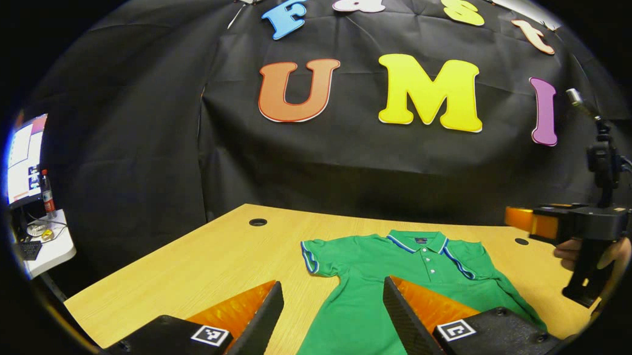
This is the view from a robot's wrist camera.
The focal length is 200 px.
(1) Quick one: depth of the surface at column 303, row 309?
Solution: 23.2 cm
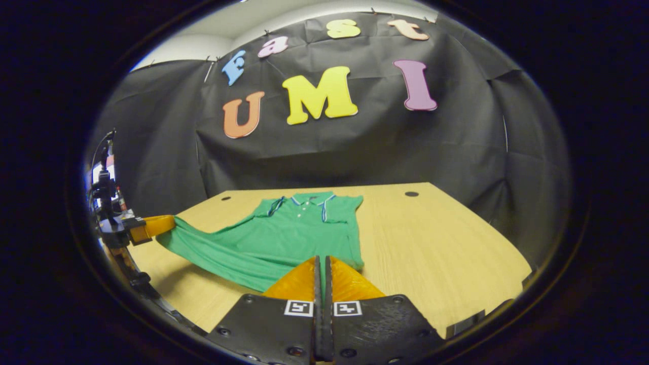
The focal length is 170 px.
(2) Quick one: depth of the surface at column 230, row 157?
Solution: 85.7 cm
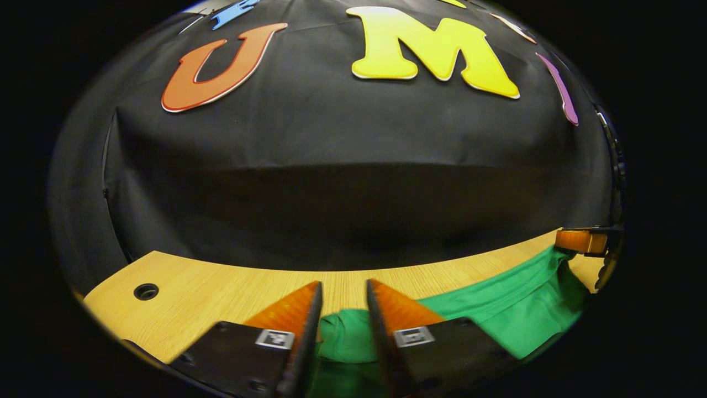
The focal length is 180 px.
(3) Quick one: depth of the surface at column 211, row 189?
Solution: 23.3 cm
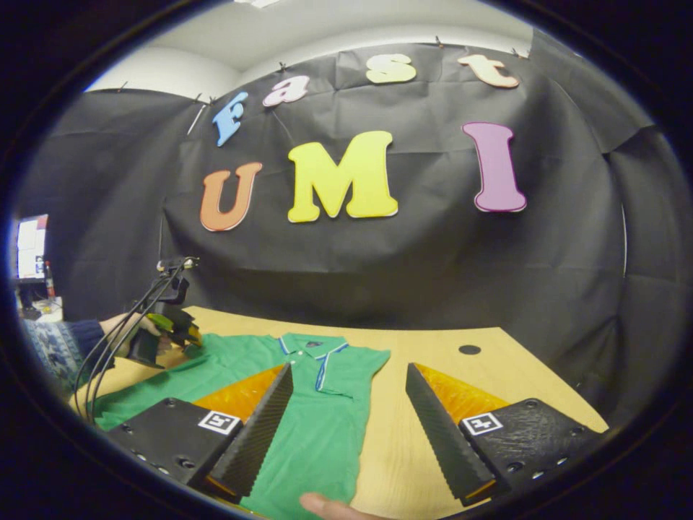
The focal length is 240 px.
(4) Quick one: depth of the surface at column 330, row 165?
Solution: 68.3 cm
